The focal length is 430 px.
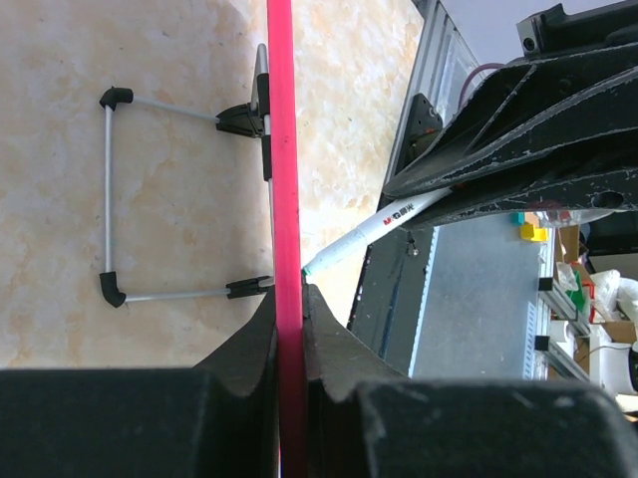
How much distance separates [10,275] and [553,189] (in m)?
0.292

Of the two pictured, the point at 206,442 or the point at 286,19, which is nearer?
the point at 206,442

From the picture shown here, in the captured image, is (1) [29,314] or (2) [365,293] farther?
(2) [365,293]

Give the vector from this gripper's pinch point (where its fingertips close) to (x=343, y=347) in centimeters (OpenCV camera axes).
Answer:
(1.4, 0.4, -5.5)

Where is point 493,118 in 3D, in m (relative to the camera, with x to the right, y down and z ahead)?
(0.072, -0.050, 0.182)

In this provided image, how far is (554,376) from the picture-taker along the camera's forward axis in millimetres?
888

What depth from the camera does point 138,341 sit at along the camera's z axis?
303 millimetres

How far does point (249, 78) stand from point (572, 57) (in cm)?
30.6

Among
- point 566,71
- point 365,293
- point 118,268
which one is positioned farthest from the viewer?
point 365,293

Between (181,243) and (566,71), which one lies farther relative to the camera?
(181,243)

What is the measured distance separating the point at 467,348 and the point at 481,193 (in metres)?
0.526

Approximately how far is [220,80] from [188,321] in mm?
215

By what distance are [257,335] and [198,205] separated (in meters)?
0.272

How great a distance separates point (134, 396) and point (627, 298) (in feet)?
11.843

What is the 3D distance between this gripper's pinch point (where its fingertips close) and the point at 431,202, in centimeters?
7.8

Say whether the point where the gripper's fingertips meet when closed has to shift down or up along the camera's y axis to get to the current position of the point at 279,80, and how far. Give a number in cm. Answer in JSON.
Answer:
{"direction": "up", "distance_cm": 5.9}

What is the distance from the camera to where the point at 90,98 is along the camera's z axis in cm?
29.8

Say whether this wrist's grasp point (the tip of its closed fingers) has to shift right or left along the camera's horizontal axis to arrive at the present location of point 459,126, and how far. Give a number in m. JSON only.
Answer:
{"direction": "right", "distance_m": 0.073}

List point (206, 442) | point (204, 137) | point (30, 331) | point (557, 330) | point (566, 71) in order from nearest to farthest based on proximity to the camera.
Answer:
point (206, 442)
point (566, 71)
point (30, 331)
point (204, 137)
point (557, 330)

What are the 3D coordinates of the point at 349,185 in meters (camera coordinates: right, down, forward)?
(0.034, -0.062, 0.502)

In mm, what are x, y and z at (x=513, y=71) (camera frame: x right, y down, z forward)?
(85, -73, 192)

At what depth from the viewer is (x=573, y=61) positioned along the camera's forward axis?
0.166 meters

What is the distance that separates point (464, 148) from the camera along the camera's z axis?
7.46 inches

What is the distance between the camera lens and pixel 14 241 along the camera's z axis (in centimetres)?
25.4

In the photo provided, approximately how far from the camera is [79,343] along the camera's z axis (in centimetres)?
27.4

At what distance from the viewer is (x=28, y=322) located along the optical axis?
25.4 cm

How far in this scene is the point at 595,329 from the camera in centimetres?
105.0
